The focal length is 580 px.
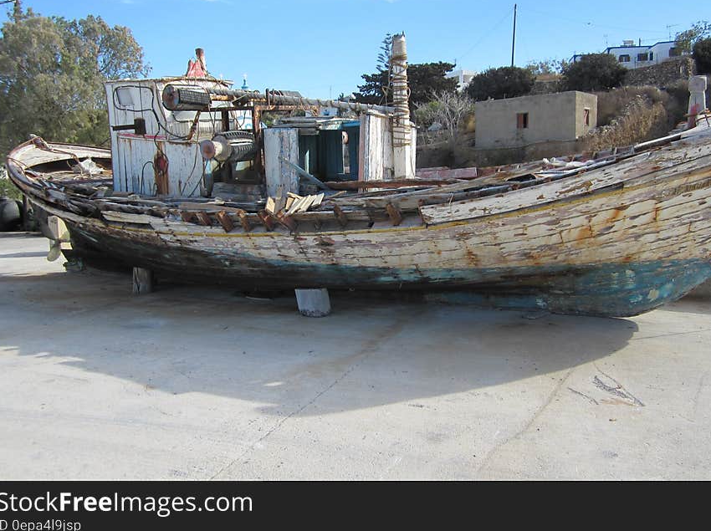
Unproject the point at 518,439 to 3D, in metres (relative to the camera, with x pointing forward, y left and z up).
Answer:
(3.83, -1.07, -1.15)

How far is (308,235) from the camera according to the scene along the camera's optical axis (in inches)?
249

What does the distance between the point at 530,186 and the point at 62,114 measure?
830 inches

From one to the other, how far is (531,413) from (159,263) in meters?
6.06

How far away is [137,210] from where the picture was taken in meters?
7.53

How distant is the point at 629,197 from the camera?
4.98 meters

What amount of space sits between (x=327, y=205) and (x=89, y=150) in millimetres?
8483

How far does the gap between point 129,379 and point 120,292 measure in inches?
169

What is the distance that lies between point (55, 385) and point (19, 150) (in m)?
7.79

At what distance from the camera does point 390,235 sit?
596 cm

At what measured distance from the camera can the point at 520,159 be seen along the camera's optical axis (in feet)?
71.4

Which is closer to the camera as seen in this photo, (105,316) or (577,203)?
(577,203)

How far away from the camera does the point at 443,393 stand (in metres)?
4.60

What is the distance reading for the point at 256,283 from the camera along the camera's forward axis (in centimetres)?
774

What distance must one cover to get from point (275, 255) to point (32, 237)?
515 inches

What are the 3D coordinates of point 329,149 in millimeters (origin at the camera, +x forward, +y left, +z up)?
(8278, 364, 1660)

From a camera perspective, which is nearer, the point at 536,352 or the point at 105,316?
the point at 536,352

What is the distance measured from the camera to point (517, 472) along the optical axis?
340 cm

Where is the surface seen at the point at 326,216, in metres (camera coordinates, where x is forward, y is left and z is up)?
(6.16, 0.31, 0.52)

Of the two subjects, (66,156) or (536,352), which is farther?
(66,156)

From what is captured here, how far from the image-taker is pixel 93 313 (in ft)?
24.8
